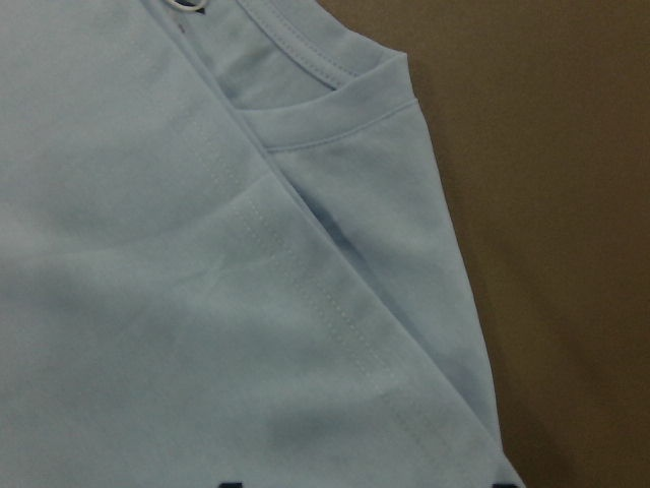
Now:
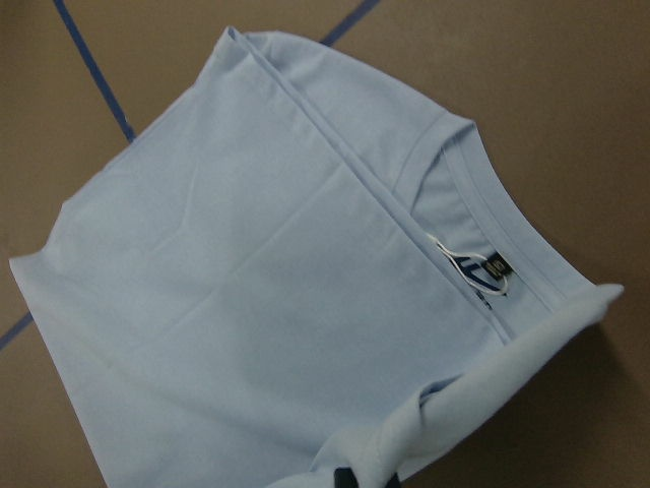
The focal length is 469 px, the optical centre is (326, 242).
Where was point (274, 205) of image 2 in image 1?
out of view
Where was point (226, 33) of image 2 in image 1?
out of view
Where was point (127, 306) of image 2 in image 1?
out of view
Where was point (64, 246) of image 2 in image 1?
out of view
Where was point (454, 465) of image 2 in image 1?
out of view
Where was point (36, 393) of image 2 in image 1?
out of view
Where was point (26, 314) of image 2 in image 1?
out of view
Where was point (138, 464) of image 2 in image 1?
out of view
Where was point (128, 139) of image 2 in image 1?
out of view
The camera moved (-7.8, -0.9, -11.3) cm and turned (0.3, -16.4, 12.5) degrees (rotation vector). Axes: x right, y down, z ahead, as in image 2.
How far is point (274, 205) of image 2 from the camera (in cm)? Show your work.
In image 1: out of view, so can't triangulate
Depth ≈ 35.3 cm
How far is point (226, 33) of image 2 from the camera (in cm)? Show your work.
In image 1: out of view, so can't triangulate
Depth ≈ 38.8 cm
